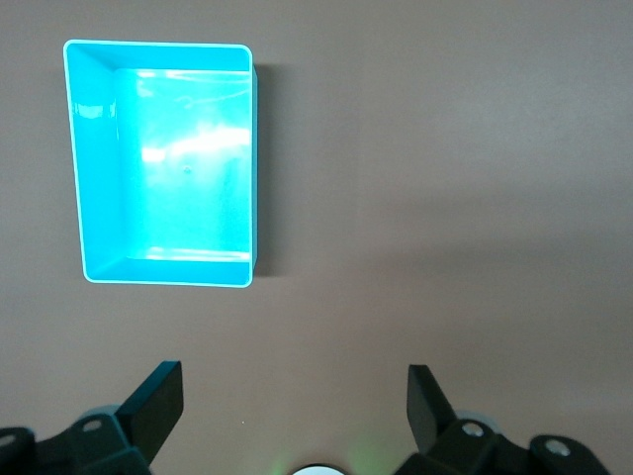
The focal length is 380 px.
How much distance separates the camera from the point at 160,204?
620 mm

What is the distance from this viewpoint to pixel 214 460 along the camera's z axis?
715mm

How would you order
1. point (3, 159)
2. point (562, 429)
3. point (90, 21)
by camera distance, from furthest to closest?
point (562, 429), point (3, 159), point (90, 21)

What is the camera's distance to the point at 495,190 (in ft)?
2.02

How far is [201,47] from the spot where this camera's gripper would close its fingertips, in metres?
0.46

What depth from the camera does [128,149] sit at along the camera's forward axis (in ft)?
1.98

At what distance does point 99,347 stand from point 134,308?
0.10 meters

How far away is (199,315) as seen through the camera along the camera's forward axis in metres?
0.66

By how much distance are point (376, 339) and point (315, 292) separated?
138 millimetres

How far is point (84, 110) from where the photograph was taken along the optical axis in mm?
533

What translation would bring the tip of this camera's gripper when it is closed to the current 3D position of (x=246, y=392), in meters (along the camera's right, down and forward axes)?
(-0.121, 0.208, 0.522)

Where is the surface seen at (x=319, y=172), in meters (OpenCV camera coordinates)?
(0.001, -0.110, 0.610)

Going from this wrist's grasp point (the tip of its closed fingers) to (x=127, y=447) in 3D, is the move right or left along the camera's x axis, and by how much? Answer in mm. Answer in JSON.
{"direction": "left", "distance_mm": 40}

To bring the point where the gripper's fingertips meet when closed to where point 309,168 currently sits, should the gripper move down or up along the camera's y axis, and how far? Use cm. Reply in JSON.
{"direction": "up", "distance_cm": 17.8}

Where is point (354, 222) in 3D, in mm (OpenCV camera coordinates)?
(57, -32, 626)

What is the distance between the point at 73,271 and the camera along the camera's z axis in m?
0.64

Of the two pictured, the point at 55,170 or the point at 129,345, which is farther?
the point at 129,345

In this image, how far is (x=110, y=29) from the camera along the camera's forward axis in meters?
0.57

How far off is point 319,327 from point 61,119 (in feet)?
1.74

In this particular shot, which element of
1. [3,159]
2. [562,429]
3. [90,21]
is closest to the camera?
[90,21]

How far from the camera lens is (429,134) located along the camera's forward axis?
599 millimetres

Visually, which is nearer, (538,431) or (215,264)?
(215,264)

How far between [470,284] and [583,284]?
195 mm

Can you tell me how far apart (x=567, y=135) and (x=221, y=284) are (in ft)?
1.91

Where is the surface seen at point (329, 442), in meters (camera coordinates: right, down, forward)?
(0.019, 0.373, 0.708)

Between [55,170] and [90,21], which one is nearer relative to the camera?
[90,21]

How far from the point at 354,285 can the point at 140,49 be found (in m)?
0.46
